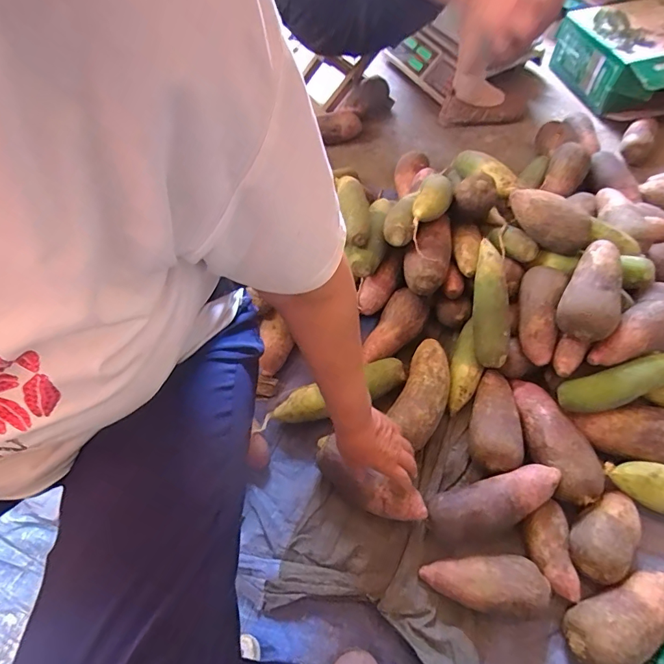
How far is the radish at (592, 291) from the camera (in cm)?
62.5
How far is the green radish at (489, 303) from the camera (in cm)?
69.0
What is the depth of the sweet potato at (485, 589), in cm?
55.1
